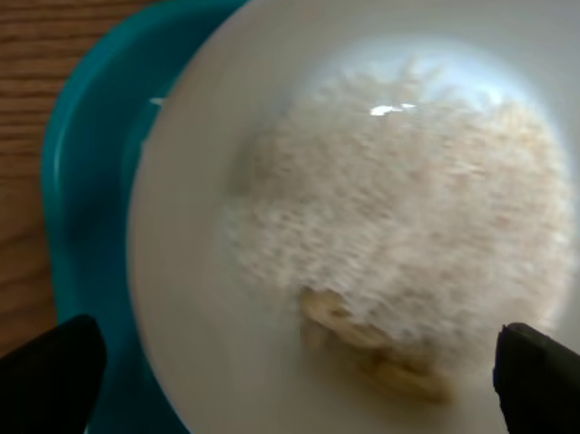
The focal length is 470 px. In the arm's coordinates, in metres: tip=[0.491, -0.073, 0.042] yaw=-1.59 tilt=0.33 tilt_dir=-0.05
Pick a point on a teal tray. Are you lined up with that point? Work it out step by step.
Teal tray: at (124, 72)
Going straight down, the gripper lands at: (297, 287)
Error right in the picture ≈ -0.044 m
Error up in the picture ≈ 0.056 m
Picture right, in the arm's axes = (cos(yaw), sin(yaw)) = (cos(-1.59), sin(-1.59)) = (-0.019, -1.000)
Picture up, in the arm's axes = (-sin(yaw), cos(yaw)) = (1.000, -0.019)
Move = error right × picture right + error up × picture up = -0.044 × (-0.019, -1.000) + 0.056 × (1.000, -0.019) = (0.057, 0.043) m
New position = tip + move = (0.491, -0.073) + (0.057, 0.043) = (0.548, -0.030) m
Length of the move = √(0.057² + 0.043²) = 0.071 m
Lined up (within 0.02 m)? 0.071 ≥ 0.02, so no
